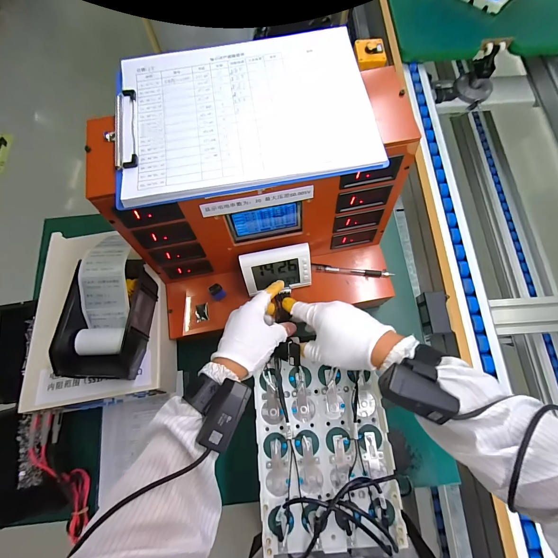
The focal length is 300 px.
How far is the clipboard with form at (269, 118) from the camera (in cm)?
37.1
